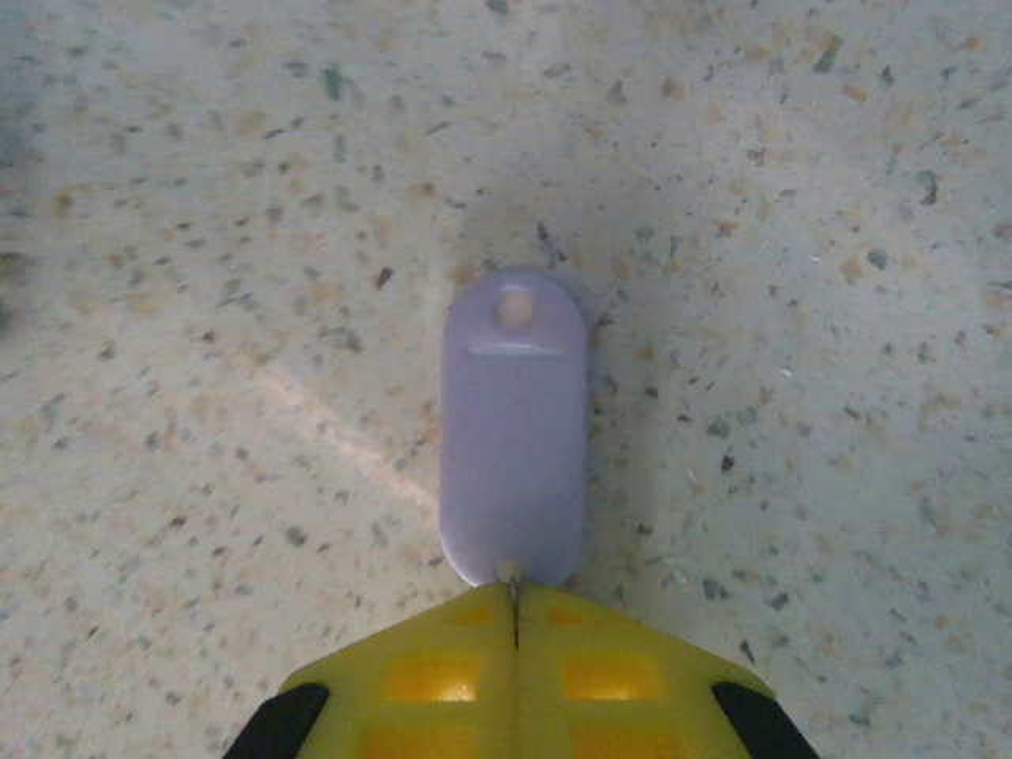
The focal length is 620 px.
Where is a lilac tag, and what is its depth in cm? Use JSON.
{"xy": [513, 427], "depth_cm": 9.4}
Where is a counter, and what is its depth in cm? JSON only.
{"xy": [824, 237], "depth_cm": 8.5}
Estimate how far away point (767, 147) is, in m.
0.084
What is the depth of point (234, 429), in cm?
10.6
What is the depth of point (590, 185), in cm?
8.8
